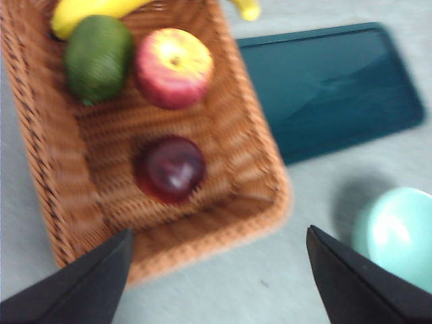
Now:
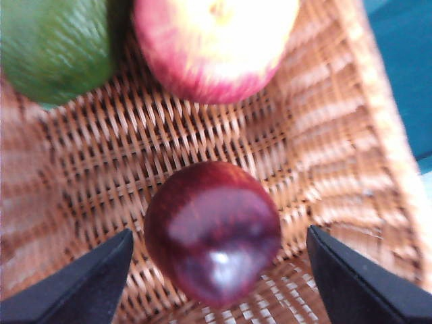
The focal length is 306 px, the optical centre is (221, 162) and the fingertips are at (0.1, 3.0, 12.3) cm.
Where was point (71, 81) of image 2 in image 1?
[101, 89]
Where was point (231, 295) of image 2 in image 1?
[182, 191]
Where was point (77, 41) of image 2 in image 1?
[107, 69]
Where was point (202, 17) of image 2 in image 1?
[167, 62]
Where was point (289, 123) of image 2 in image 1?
[215, 126]
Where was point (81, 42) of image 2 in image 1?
[109, 69]
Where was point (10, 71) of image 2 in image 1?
[73, 82]
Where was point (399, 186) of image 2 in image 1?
[266, 150]
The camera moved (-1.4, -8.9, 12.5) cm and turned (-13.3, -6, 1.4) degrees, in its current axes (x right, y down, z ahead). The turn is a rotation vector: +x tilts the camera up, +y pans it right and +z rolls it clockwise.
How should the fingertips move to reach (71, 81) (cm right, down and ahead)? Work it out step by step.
In image 1: (101, 89)
Lens distortion: small
With the camera's turn undone = (101, 89) rotated by (13.3, 6, -1.4) degrees = (126, 15)
Parallax in y = 15 - 81 = -66 px
Pixels from centre = 15 - 162 = -147 px
Depth = (focal length · move down - pixels from centre · move ahead) / parallax = (306 · (-8.9) - (-147) · 12.5) / (-66) = (-2723.4 - (-1837.5)) / (-66) = -885.9 / (-66) = 13.4 cm
Right of the camera = (x - centre x) · depth / focal length = (71 - 221) · 13.4 / 306 = -6.6 cm
Down from the camera = (y - centre y) · depth / focal length = (81 - 162) · 13.4 / 306 = -3.5 cm
From the fingertips = (right, down, depth) - fingertips = (-6.6, -3.5, 13.4) - (0.1, 3.0, 12.3) = (-6.7, -6.5, 1.1) cm
Would the fingertips close on that exact spot? no
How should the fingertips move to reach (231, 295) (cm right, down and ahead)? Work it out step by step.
In image 1: (182, 191)
Lens distortion: small
With the camera's turn undone = (182, 191) rotated by (13.3, 6, -1.4) degrees = (214, 120)
Parallax in y = 120 - 295 = -175 px
Pixels from centre = 120 - 162 = -42 px
Depth = (focal length · move down - pixels from centre · move ahead) / parallax = (306 · (-8.9) - (-42) · 12.5) / (-175) = (-2723.4 - (-525)) / (-175) = -2198.4 / (-175) = 12.6 cm
Right of the camera = (x - centre x) · depth / focal length = (231 - 221) · 12.6 / 306 = 0.4 cm
Down from the camera = (y - centre y) · depth / focal length = (295 - 162) · 12.6 / 306 = 5.5 cm
From the fingertips = (right, down, depth) - fingertips = (0.4, 5.5, 12.6) - (0.1, 3.0, 12.3) = (0.3, 2.5, 0.3) cm
Would the fingertips close on that exact spot? no
